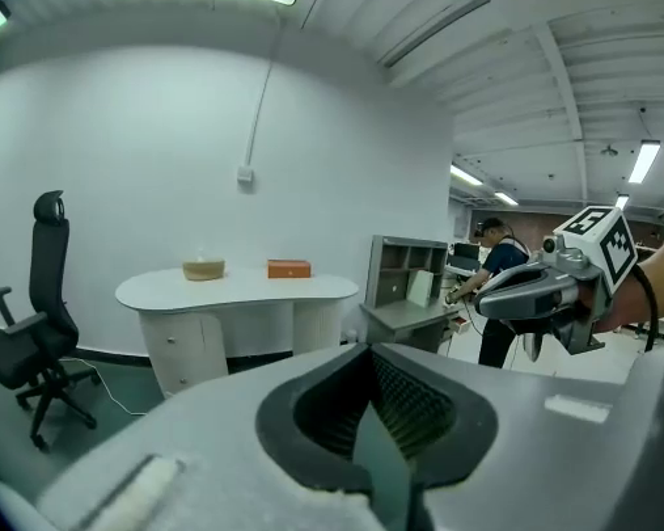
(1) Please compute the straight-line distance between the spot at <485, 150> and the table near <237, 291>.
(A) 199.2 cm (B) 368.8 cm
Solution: (B) 368.8 cm
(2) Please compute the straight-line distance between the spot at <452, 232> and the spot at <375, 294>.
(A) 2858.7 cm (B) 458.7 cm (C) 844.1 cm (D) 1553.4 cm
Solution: (B) 458.7 cm
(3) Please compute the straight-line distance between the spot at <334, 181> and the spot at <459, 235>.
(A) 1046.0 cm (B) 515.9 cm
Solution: (B) 515.9 cm
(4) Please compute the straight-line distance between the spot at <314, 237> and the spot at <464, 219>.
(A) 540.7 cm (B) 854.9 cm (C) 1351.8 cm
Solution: (A) 540.7 cm
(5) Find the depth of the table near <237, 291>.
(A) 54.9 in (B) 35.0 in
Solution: (B) 35.0 in
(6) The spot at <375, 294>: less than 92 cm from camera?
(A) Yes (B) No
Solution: (B) No
